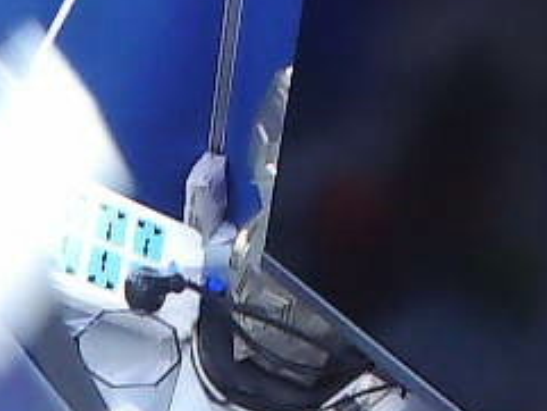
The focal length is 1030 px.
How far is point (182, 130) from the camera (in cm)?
99.1
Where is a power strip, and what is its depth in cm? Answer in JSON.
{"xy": [114, 237], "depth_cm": 86.4}
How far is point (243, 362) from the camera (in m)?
0.849
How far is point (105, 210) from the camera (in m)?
0.866
